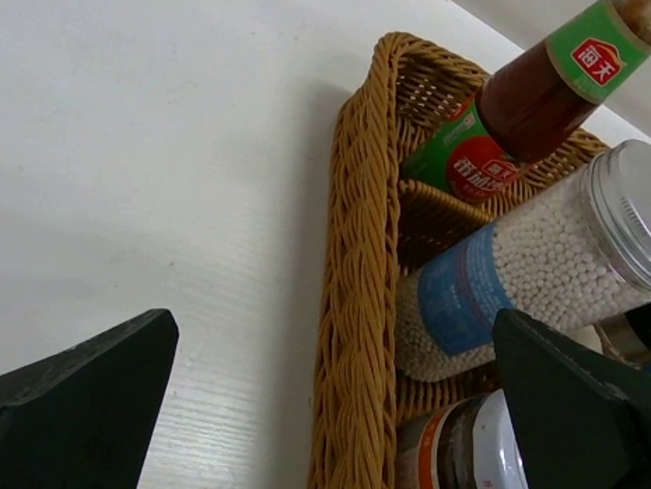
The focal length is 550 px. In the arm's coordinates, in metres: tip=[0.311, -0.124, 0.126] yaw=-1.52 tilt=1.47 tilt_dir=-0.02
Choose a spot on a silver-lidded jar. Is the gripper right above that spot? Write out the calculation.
Silver-lidded jar: at (542, 268)
Where the gripper would land: (193, 420)
Gap right in the picture ≈ 0.089 m
Gap up in the picture ≈ 0.043 m
Picture right, in the arm's axes = (cos(yaw), sin(yaw)) = (cos(-1.52), sin(-1.52)) = (0.051, -0.999)
Picture up, in the arm's axes = (-sin(yaw), cos(yaw)) = (0.999, 0.051)
Move = gap right · picture right + gap up · picture up = 0.089 · (0.051, -0.999) + 0.043 · (0.999, 0.051) = (0.047, -0.087) m
Goal = tip + move = (0.311, -0.124) + (0.047, -0.087) = (0.358, -0.211) m
Length of the move = √(0.047² + (-0.087)²) = 0.099 m
Lined up (within 0.02 m)? 0.099 ≥ 0.02, so no
